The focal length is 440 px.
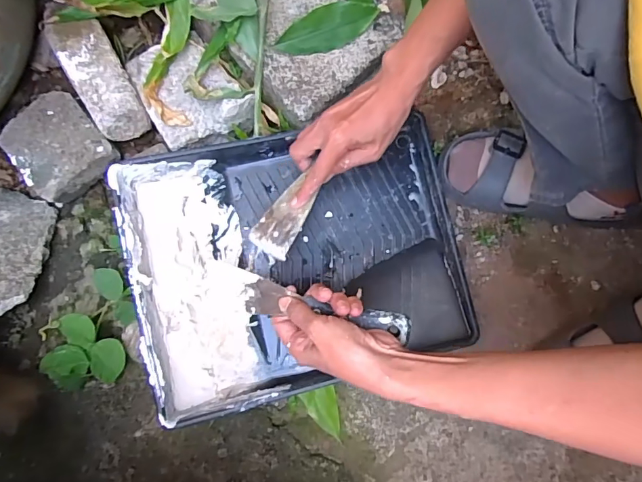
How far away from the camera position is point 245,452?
1.655 feet

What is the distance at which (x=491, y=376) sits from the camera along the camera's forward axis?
308mm

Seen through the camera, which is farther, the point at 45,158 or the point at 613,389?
the point at 45,158

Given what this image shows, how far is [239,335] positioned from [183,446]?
140mm

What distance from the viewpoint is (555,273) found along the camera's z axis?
549mm

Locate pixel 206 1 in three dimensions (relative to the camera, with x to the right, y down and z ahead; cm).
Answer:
(-13.8, -29.0, 53.6)

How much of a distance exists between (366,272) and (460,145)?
0.192m

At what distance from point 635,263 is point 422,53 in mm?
386

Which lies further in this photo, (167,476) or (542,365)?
(167,476)

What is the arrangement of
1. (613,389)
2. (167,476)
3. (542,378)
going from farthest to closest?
1. (167,476)
2. (542,378)
3. (613,389)

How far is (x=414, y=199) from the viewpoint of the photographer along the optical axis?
1.757ft

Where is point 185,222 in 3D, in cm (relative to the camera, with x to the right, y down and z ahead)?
(-16.3, -2.3, 53.7)

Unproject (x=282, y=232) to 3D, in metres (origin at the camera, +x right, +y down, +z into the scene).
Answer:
(-0.041, -0.009, 0.463)

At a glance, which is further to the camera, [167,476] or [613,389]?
[167,476]

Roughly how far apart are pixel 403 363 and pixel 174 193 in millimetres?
349

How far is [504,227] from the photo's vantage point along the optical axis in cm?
55.6

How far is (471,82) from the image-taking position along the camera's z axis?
1.958 ft

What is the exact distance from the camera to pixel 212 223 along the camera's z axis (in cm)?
53.1

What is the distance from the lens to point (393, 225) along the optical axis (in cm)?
53.2

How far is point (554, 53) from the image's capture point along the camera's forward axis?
9.42 inches

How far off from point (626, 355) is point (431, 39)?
11.47 inches

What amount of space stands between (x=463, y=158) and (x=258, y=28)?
0.282 m

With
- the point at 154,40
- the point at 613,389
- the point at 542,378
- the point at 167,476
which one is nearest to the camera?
the point at 613,389
